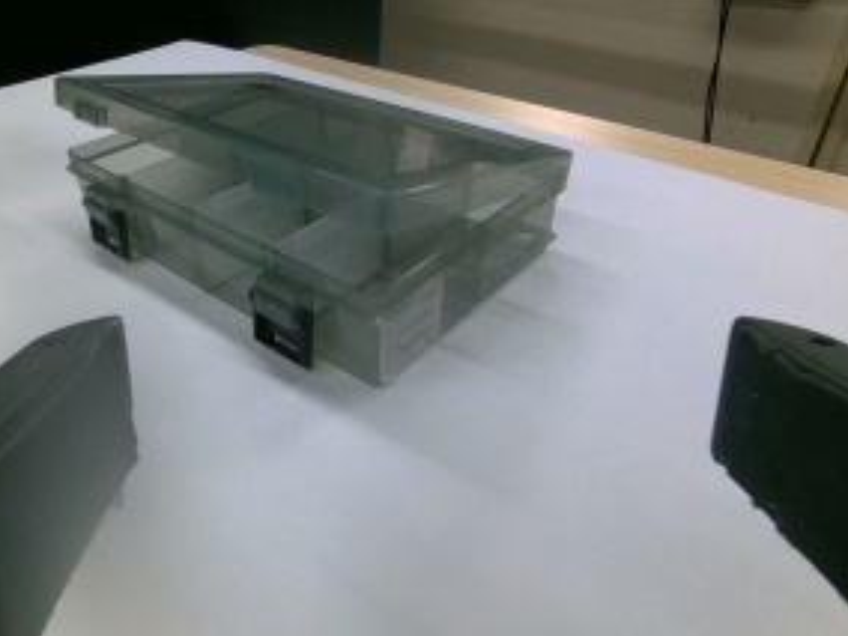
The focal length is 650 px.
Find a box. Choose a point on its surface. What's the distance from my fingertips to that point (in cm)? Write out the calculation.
Where the fingertips would meet: pixel (414, 338), depth ≈ 11.2 cm
Box: pixel (264, 159), depth ≈ 22.3 cm
Ahead = object depth − fingertip depth = 22.3 − 11.2 = 11.1 cm
Right of the fingertips ≈ -4.3 cm
Down from the fingertips ≈ -5.5 cm
Distance = √(ahead² + right² + down²) = √(11.1² + (-4.3)² + (-5.5)²) = 13.1 cm
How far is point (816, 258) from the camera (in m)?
0.29
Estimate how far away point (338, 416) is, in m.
0.22
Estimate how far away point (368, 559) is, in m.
0.17
